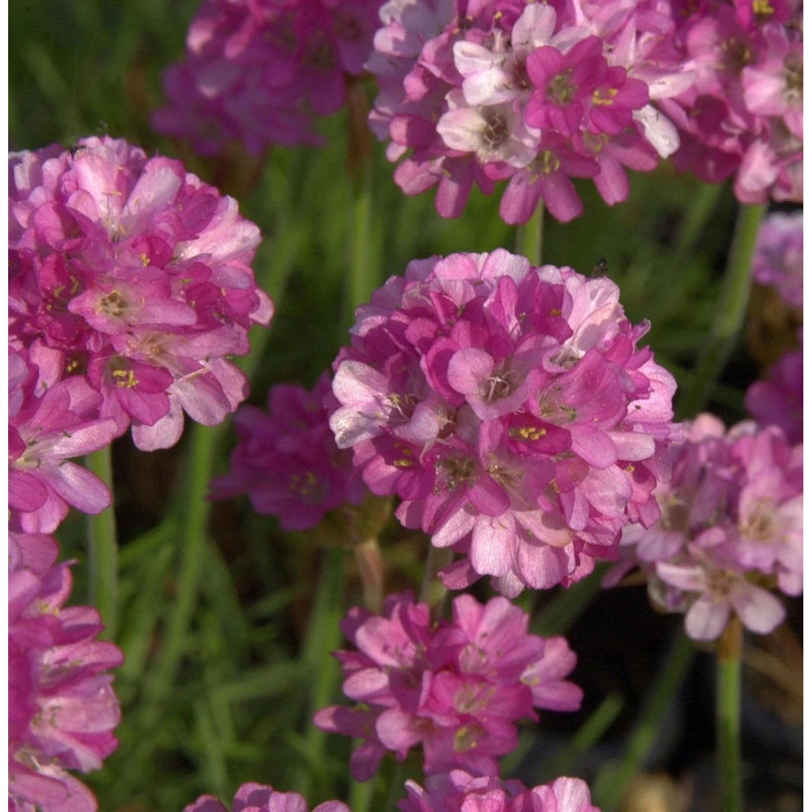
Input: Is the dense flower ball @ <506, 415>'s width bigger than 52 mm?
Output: no
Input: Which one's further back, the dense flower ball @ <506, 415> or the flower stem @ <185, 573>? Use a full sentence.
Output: From the camera's viewpoint, the farther of the dense flower ball @ <506, 415> and the flower stem @ <185, 573> is the flower stem.
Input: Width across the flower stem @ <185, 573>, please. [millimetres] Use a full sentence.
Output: The flower stem @ <185, 573> has a width of 2 mm.
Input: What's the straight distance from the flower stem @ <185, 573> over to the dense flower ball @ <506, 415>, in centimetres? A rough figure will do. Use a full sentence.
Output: In the real scene, the flower stem @ <185, 573> and the dense flower ball @ <506, 415> are separated by 6 cm, point to point.
